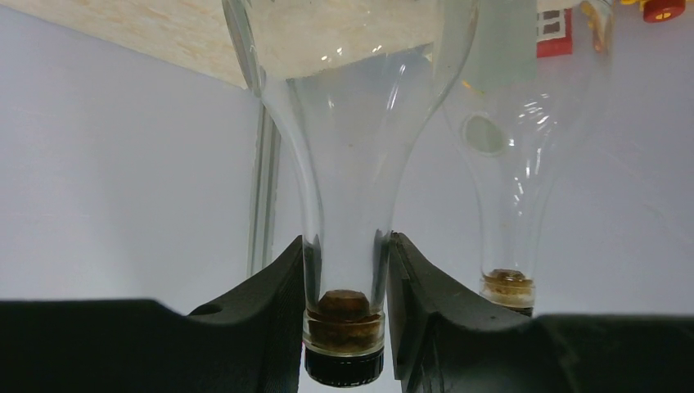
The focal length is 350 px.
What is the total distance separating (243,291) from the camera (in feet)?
0.282

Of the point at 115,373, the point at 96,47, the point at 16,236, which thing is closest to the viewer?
the point at 115,373

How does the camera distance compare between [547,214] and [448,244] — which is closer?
[547,214]

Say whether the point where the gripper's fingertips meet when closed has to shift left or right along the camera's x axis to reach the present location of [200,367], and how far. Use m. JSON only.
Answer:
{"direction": "left", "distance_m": 0.019}

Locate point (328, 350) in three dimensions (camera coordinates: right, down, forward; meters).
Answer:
(-0.008, 0.051, 0.117)

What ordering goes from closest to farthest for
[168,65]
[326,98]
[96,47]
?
[326,98] < [96,47] < [168,65]

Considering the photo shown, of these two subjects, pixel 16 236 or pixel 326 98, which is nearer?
pixel 326 98

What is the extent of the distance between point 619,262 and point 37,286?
2.102 ft

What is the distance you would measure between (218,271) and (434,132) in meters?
0.424

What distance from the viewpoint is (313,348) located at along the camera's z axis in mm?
119

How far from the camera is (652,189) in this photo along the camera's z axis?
0.313m

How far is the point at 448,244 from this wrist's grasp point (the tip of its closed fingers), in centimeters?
30.7

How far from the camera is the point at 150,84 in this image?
0.509m

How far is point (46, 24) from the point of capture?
41.9 centimetres

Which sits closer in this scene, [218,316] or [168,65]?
[218,316]

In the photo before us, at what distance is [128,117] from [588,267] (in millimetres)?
590

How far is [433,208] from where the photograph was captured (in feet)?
1.463

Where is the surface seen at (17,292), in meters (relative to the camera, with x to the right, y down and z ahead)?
(-0.395, 0.113, 0.412)

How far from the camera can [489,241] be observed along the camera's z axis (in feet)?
0.684

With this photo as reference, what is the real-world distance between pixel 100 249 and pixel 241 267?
225 millimetres

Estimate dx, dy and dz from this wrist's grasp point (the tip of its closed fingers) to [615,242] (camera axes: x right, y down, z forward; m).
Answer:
(0.245, 0.024, 0.177)

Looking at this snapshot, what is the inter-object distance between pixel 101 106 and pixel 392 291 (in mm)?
509

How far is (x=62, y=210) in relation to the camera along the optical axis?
44.1 centimetres

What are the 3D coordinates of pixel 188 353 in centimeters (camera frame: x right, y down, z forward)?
(-1.9, 1.8, 4.0)

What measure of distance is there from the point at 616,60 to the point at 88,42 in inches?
23.96

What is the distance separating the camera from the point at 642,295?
0.311m

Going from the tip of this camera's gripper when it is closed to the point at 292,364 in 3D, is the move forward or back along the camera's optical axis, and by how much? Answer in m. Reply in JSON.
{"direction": "back", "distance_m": 0.056}
